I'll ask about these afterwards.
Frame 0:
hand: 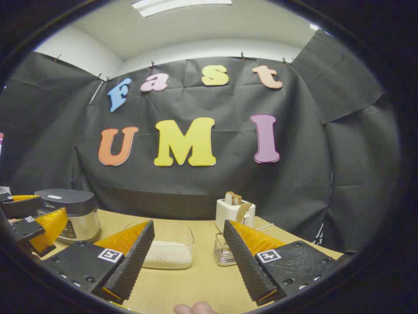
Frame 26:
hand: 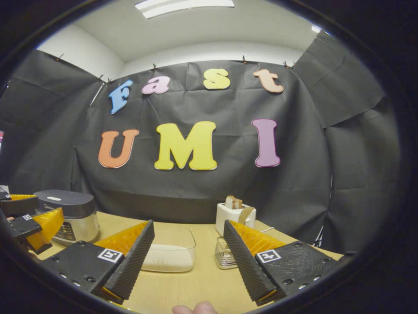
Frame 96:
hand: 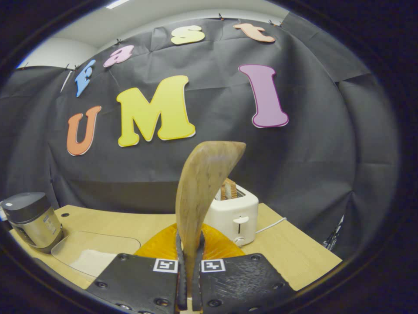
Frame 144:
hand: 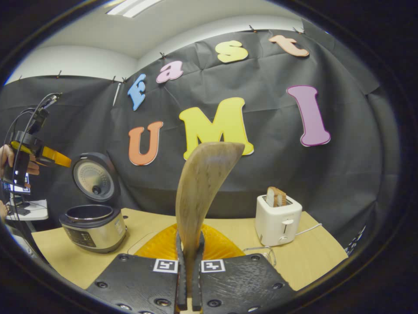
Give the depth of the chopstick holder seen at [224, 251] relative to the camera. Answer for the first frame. 29.9 cm
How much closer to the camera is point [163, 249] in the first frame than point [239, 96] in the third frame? 19.4 cm
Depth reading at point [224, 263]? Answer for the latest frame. 6.2 cm
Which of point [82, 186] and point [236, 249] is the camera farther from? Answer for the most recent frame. Point [82, 186]
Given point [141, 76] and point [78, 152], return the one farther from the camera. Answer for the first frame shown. Point [141, 76]
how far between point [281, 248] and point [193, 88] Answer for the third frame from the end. 108.0 cm
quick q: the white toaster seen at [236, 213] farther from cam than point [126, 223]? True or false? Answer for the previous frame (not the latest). False
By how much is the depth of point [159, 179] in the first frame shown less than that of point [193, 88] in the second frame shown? 20.3 cm
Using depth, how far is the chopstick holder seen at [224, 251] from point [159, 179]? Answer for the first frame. 55.4 cm
